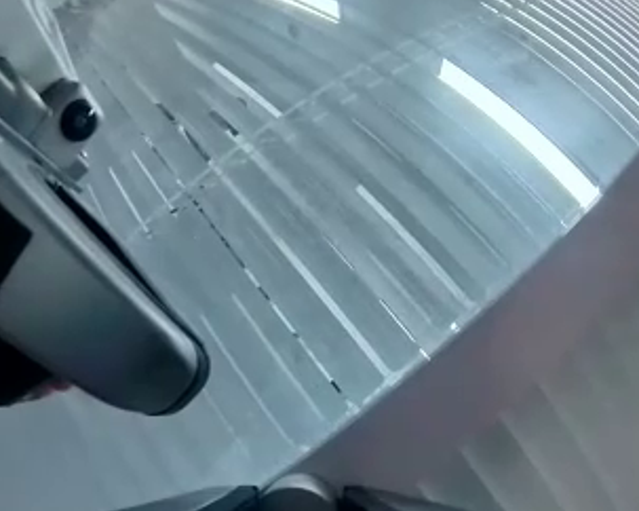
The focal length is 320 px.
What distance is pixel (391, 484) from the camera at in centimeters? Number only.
10.2

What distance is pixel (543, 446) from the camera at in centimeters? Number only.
11.4

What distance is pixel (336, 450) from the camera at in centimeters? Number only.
9.9

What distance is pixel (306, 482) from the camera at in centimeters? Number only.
9.2

